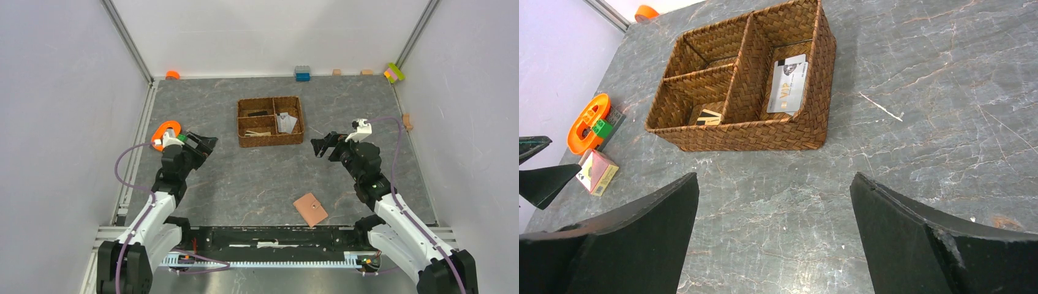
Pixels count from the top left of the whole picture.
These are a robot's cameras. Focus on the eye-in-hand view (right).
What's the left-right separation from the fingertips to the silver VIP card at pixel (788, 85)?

18 mm right

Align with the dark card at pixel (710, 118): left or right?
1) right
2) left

2

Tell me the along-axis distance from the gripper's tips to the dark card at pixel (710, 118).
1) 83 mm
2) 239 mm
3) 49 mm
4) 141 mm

2

